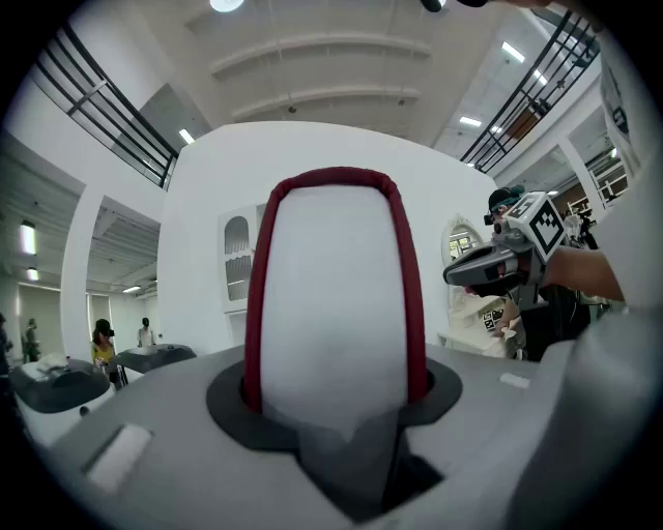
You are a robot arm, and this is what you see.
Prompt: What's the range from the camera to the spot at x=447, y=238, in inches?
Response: 43.0

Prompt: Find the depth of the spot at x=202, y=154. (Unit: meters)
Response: 1.216

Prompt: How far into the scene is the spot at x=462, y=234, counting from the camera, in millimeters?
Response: 1124

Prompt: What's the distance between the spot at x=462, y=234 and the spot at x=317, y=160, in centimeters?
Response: 140.6

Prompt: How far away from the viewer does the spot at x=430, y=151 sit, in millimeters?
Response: 1292

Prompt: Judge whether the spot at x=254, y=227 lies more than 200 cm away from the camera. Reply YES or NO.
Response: NO

